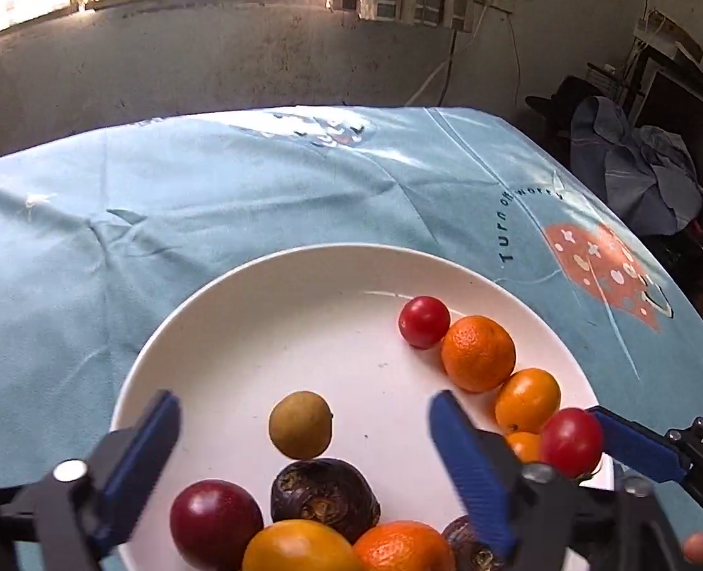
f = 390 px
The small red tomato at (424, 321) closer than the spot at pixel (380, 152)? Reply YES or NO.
YES.
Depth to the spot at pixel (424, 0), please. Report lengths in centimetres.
The spot at pixel (424, 0) sits about 63 centimetres away.
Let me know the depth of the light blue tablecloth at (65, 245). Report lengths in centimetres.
About 22 centimetres.
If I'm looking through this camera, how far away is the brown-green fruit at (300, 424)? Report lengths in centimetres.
It's 14 centimetres away.
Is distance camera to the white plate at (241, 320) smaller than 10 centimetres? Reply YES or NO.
NO.
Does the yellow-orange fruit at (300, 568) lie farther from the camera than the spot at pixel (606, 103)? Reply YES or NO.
NO.
